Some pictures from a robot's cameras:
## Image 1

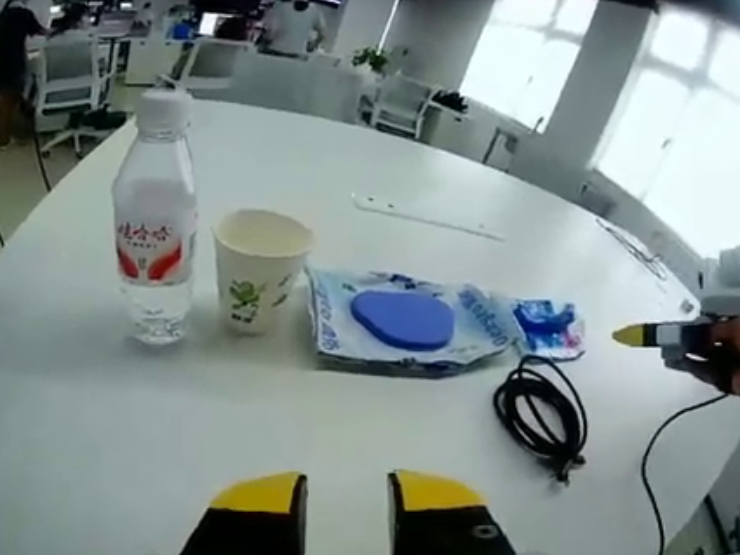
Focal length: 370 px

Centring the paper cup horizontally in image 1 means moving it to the right.
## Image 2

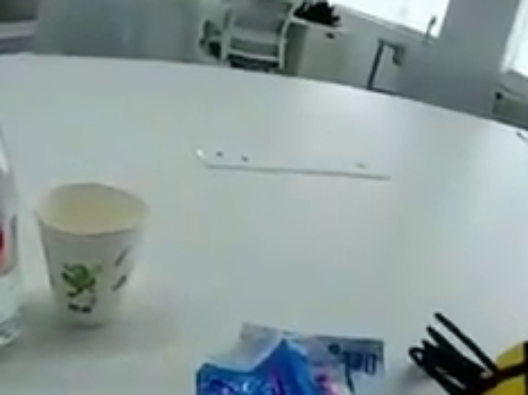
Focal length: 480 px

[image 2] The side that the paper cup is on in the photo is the left.
